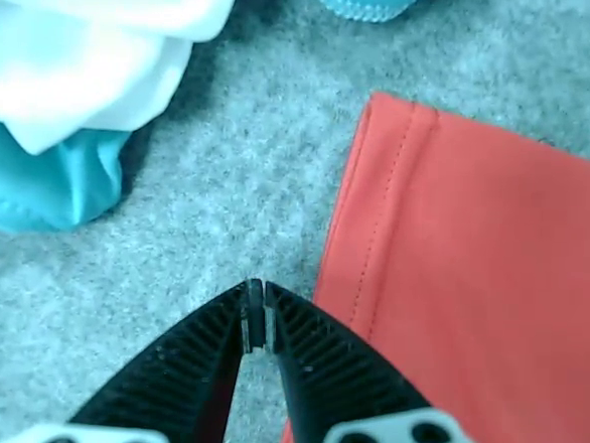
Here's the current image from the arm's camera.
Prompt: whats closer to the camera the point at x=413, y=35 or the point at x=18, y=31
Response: the point at x=18, y=31

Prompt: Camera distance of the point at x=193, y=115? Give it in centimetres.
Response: 13.4 cm

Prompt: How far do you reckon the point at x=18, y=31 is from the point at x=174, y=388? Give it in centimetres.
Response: 8.4 cm

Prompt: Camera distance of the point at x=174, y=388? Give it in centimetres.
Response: 8.8 cm

